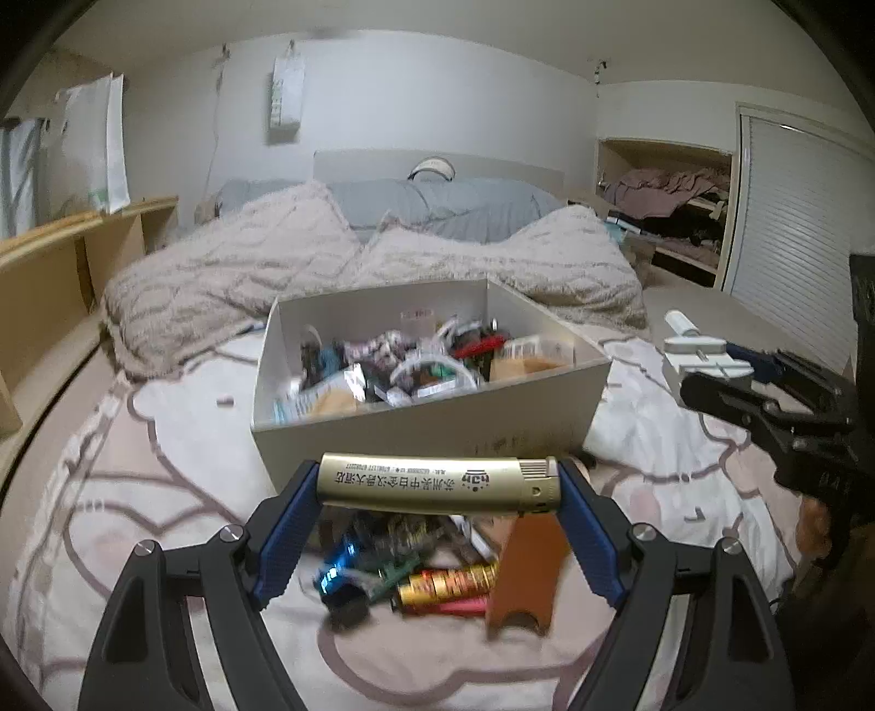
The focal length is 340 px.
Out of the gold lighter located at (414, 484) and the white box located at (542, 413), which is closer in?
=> The gold lighter.
